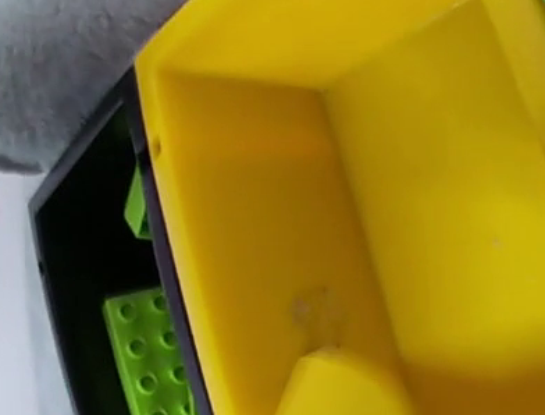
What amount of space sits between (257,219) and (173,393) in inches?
4.21

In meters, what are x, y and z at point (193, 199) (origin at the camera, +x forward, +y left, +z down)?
(0.171, 0.023, -0.003)

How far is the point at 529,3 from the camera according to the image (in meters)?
0.09

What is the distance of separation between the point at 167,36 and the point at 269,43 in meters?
0.03

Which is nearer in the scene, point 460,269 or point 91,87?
point 460,269

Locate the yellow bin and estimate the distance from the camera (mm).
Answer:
(474, 256), 181 mm

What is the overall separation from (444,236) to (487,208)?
19mm

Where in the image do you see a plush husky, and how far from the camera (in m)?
(59, 20), 0.210 m

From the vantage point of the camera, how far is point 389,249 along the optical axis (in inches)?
8.10

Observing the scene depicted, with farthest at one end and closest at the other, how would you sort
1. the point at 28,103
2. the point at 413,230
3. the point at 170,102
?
the point at 28,103, the point at 413,230, the point at 170,102

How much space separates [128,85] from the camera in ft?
0.62

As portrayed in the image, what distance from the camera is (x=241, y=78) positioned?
0.20 metres

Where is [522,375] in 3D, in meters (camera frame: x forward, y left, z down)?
(0.168, -0.078, 0.052)

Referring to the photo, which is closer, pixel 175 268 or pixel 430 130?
pixel 175 268

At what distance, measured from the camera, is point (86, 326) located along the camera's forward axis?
0.26 metres

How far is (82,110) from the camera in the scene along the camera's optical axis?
0.24m

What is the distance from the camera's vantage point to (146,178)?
0.18m

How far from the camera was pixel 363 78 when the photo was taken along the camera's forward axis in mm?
213

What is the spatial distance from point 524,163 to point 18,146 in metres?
0.20
